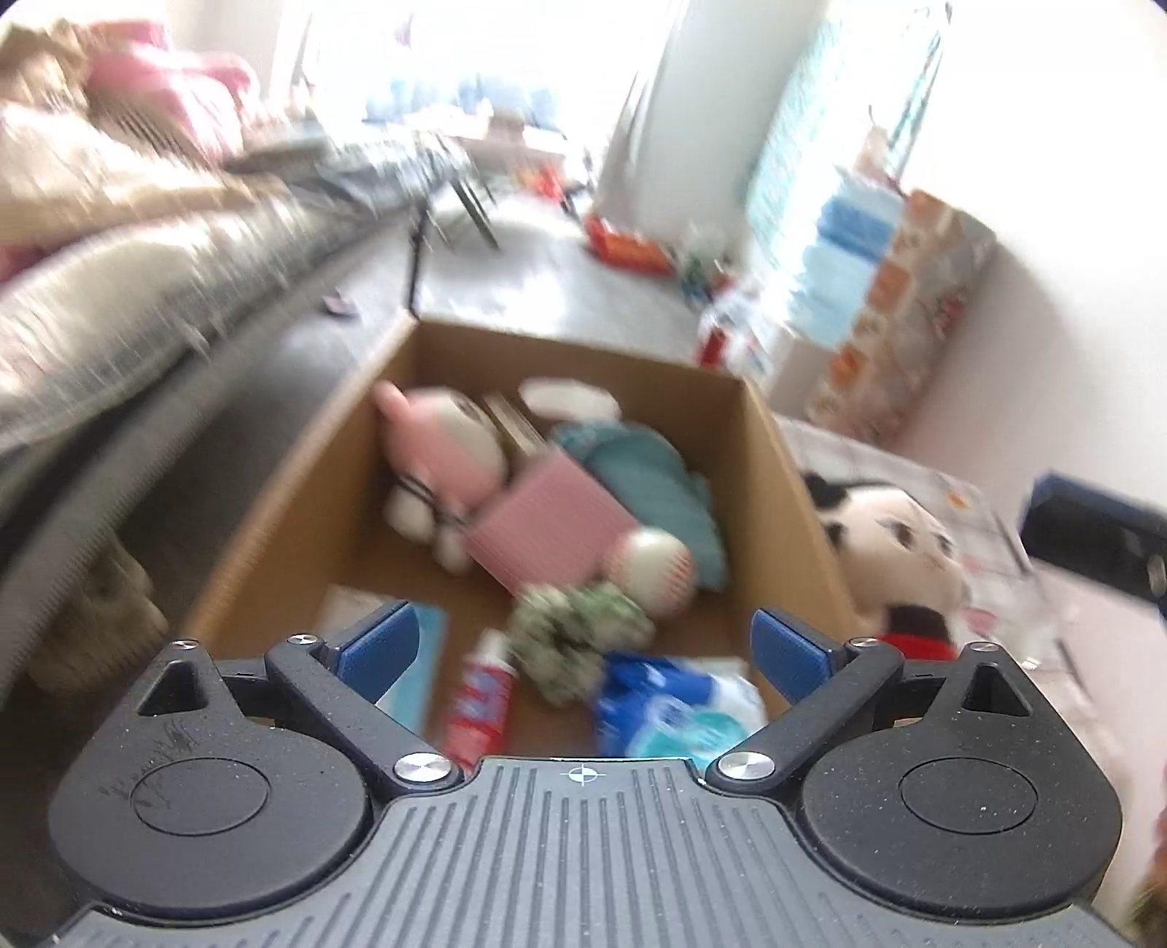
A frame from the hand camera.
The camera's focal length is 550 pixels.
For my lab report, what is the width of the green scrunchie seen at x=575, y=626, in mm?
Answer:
74 millimeters
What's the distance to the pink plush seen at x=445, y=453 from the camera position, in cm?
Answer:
35 centimeters
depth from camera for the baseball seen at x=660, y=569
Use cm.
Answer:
33 centimeters
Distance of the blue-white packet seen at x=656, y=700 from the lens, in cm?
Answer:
26 centimeters
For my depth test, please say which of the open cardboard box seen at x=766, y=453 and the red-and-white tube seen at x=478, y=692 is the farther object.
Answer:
the open cardboard box
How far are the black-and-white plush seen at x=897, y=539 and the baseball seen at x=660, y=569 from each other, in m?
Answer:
0.17 meters
